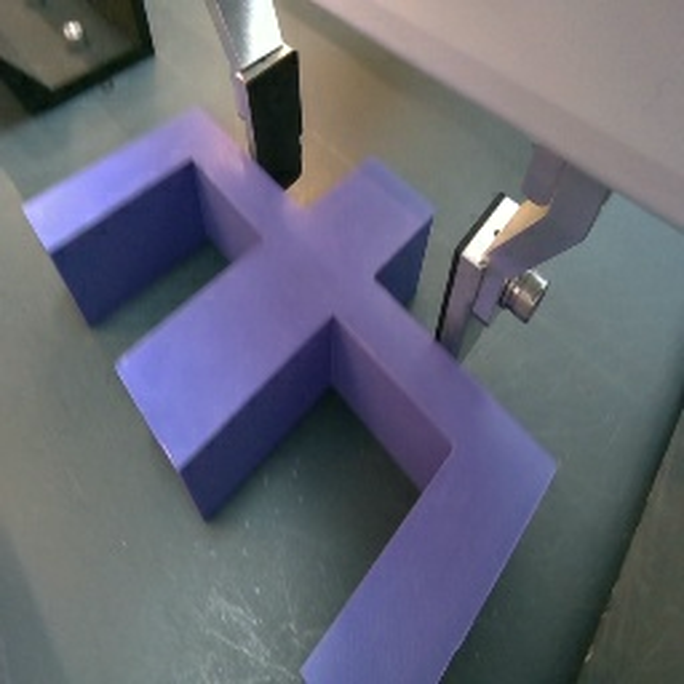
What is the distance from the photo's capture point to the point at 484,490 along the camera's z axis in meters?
0.10

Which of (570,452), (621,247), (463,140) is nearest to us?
(570,452)

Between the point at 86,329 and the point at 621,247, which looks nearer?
the point at 86,329

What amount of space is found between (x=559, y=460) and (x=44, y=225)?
17.5cm

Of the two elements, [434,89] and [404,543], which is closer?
[404,543]

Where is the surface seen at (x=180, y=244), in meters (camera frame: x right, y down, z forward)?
(-0.060, -0.029, 0.163)

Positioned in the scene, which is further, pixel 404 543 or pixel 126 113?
pixel 126 113

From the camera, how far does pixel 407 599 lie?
0.09 meters

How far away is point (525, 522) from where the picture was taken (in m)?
0.10

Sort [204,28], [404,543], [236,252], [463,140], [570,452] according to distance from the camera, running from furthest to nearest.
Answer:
[204,28] > [463,140] > [236,252] > [570,452] > [404,543]

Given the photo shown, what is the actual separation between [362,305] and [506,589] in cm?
7.3

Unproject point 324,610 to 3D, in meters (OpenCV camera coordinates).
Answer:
(-0.003, 0.055, 0.113)

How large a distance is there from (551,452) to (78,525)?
5.79 inches

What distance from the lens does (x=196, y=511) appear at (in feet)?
0.40

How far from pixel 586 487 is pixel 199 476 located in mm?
118

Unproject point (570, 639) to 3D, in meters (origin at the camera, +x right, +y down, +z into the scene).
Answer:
(0.064, 0.061, 0.112)

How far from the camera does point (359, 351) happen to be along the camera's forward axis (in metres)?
0.12

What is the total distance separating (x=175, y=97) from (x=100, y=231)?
0.11m

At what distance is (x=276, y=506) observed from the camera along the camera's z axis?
125mm

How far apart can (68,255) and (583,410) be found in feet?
0.58

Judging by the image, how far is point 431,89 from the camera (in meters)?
0.23

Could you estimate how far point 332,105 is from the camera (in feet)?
0.72

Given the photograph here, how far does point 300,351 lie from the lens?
0.379ft
